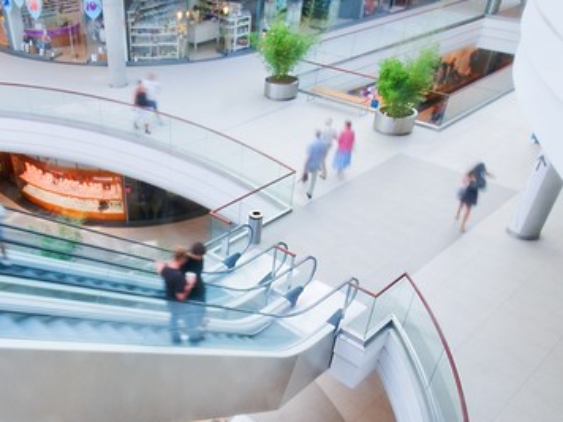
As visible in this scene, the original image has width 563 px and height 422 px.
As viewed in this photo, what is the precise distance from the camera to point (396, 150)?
11920 millimetres

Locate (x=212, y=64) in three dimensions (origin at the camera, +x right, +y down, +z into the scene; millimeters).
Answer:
(-2006, -4148, 16112)

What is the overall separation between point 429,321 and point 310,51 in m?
10.5

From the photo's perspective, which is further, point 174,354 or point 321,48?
point 321,48

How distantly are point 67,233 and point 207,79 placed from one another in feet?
21.9

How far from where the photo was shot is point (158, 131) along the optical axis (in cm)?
1107

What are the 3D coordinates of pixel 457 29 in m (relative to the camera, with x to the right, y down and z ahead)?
(5.45, -5.82, 19.99)

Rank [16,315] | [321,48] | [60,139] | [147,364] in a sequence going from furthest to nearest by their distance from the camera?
[321,48], [60,139], [147,364], [16,315]

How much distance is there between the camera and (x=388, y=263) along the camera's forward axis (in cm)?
871

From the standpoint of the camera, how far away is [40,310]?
181 inches

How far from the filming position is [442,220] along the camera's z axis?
9818 millimetres

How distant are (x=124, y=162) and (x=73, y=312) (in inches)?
276

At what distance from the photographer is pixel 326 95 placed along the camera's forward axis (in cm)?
1401

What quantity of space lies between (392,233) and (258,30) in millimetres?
10238

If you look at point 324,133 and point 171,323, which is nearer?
point 171,323

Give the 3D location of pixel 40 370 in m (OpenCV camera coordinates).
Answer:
(-1.94, 1.29, 4.24)

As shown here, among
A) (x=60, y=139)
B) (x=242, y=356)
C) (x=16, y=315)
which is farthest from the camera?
(x=60, y=139)

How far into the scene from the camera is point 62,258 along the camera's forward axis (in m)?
5.56

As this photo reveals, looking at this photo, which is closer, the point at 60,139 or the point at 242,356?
the point at 242,356

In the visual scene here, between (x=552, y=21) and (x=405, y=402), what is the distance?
4674 mm

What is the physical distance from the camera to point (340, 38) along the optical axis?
17.3 metres

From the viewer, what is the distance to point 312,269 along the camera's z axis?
7815mm

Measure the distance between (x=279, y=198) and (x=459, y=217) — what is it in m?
2.87
